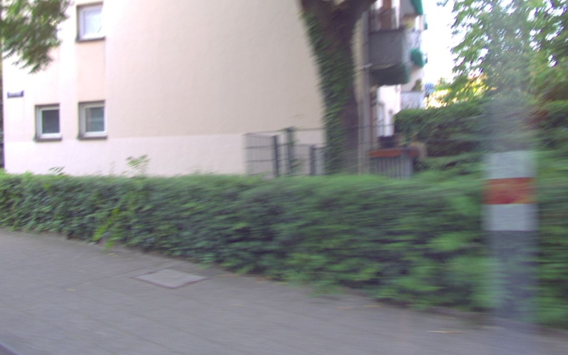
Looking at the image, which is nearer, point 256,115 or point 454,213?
point 454,213

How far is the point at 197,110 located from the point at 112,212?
5930 mm

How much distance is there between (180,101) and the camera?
1315 centimetres

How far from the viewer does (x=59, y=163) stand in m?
14.4

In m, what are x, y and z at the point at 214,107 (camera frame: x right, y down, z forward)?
(-1.81, -1.79, 12.87)

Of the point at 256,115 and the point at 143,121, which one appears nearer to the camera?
the point at 256,115

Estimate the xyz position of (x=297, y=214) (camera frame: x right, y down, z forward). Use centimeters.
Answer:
(13, 38, 519)

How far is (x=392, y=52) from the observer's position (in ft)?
39.0

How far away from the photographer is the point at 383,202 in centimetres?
471

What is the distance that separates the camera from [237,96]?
41.7 feet

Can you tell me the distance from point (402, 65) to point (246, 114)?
3.97 meters

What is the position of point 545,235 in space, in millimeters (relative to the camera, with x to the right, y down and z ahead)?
(1995, 432, 3931)

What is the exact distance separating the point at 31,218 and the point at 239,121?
538 cm

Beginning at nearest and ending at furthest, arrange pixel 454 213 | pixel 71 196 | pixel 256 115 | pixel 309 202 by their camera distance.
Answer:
pixel 454 213, pixel 309 202, pixel 71 196, pixel 256 115

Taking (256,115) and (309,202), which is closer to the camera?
(309,202)

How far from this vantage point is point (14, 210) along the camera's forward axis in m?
9.95

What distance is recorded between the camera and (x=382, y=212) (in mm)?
4702

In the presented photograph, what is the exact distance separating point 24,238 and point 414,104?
18610 mm

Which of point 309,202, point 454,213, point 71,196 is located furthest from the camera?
point 71,196

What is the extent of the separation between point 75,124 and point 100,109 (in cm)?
90

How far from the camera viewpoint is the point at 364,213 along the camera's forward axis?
4.78m

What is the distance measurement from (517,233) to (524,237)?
0.22 feet

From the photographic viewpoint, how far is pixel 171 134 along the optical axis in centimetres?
1325
